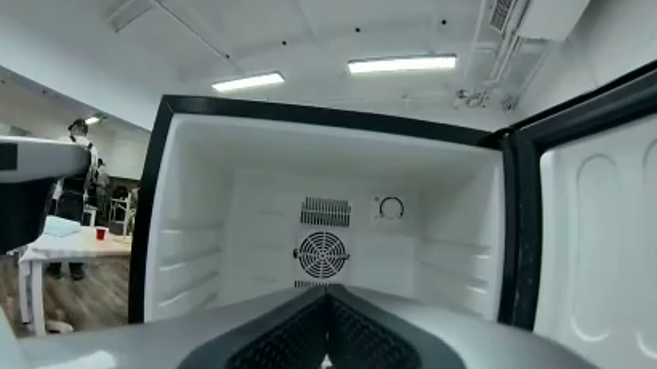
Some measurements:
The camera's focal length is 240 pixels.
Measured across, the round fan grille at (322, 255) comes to 9 cm.
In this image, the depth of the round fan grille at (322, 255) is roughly 41 cm.
